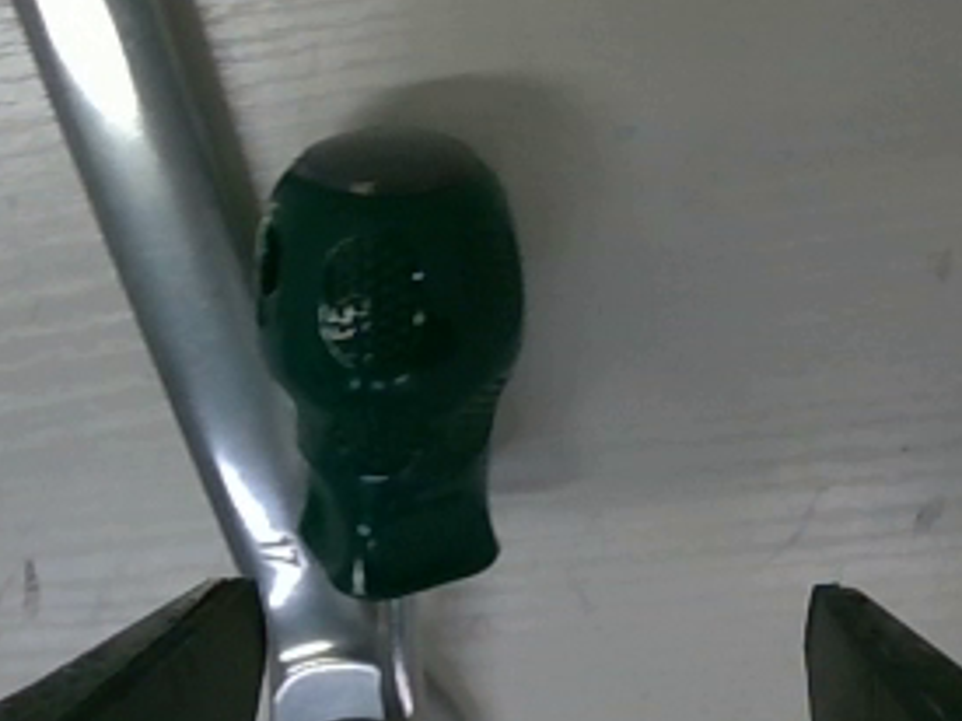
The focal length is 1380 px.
(1) Planning a pinch grasp on the green screwdriver handle: how wide is it?
Solution: 29 mm.
(2) camera to the green screwdriver handle distance pls
Solution: 159 mm.
(3) length the green screwdriver handle please
Solution: 61 mm.
